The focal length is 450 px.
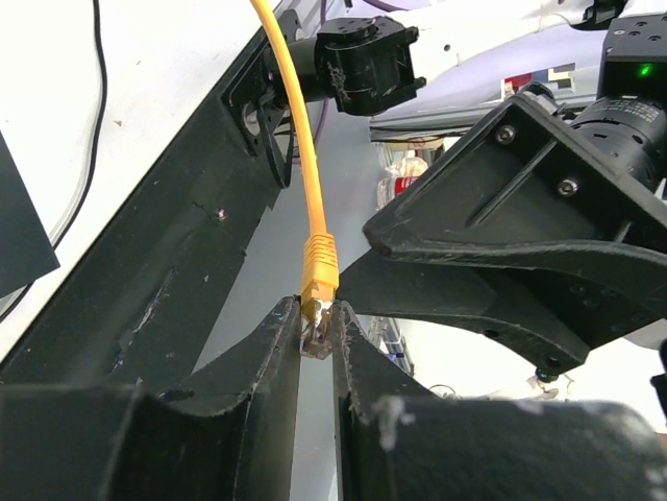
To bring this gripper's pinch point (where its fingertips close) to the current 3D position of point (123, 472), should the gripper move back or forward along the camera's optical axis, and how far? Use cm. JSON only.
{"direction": "back", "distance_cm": 11.5}

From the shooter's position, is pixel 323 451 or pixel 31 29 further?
pixel 323 451

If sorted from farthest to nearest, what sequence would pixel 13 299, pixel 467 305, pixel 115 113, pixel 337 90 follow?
1. pixel 337 90
2. pixel 115 113
3. pixel 13 299
4. pixel 467 305

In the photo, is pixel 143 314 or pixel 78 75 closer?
pixel 78 75

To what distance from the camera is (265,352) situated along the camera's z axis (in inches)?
3.78

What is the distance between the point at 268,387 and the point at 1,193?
198 millimetres

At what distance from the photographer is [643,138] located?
18.9 cm

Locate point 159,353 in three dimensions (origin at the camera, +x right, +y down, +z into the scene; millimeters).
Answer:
(-127, 75, 329)

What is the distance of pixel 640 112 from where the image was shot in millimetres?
200

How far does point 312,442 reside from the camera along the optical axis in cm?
57.5

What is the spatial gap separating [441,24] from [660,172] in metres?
0.28

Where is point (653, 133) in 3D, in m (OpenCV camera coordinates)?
(0.137, -0.050, 0.192)

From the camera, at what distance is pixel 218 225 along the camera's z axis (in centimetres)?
39.5

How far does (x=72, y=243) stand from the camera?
26.7 cm

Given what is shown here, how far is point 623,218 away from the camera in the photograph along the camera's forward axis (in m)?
0.15

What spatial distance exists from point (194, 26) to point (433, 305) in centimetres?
32.3

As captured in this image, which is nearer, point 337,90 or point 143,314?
point 143,314

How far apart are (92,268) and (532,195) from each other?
0.25m

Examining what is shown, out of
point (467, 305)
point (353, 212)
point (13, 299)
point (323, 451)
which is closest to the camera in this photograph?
point (467, 305)

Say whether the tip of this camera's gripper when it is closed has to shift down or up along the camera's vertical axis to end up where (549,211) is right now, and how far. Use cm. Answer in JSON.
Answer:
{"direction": "up", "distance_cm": 3.2}

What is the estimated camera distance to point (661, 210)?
15.1 cm

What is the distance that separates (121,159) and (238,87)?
0.16 meters

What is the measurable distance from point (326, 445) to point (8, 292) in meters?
0.50

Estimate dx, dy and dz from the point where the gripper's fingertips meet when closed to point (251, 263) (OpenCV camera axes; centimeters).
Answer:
(-7.5, -0.6, 29.7)

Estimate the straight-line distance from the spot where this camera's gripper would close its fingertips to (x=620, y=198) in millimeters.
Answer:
108

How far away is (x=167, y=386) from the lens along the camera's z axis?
0.33m

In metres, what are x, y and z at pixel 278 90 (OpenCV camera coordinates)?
(-0.057, -0.165, 0.468)
